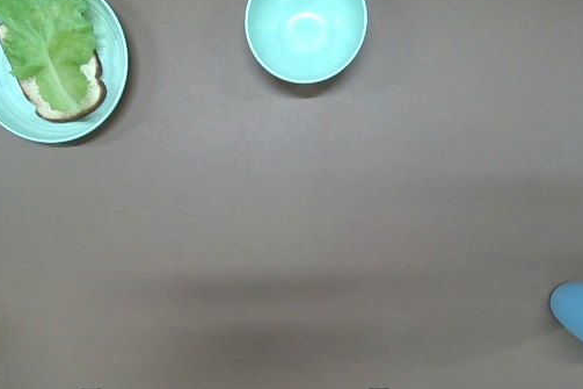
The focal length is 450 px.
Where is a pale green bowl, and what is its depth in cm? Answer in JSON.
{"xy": [306, 9], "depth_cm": 53.3}
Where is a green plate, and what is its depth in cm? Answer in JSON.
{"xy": [0, 95], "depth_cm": 56.0}
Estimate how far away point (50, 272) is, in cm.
59.6
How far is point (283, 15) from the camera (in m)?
0.533
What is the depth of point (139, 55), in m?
0.558
